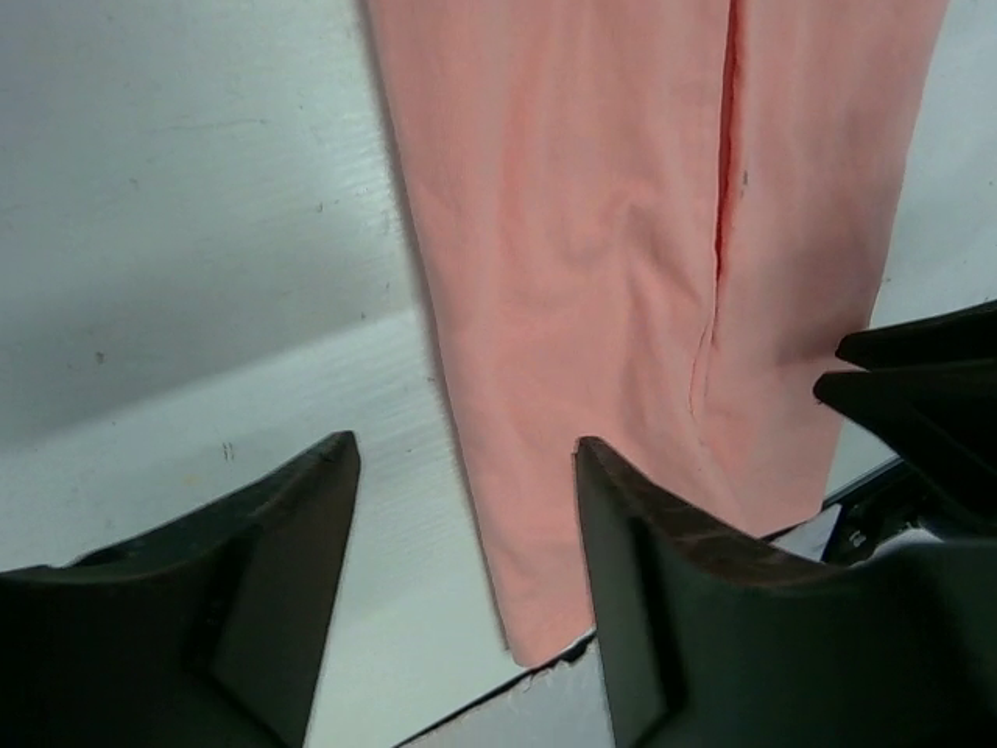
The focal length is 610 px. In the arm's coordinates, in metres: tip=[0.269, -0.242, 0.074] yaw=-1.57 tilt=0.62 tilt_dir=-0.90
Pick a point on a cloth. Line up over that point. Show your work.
Cloth: pixel (651, 186)
Spot straight below the gripper: (382, 355)
Offset right in the picture ≈ 0.092 m
Offset up in the picture ≈ 0.045 m
Picture right, in the arm's axes = (cos(yaw), sin(yaw)) = (cos(-1.57), sin(-1.57)) = (0.001, -1.000)
Picture up, in the arm's axes = (-sin(yaw), cos(yaw)) = (1.000, 0.001)
Move = offset right · picture right + offset up · picture up = 0.092 · (0.001, -1.000) + 0.045 · (1.000, 0.001) = (0.045, -0.092) m
Goal = tip + move = (0.269, -0.242) + (0.045, -0.092) = (0.314, -0.334) m
Length of the move = √(0.045² + (-0.092)²) = 0.102 m
Lined up already (within 0.02 m)? 0.102 ≥ 0.02, so no
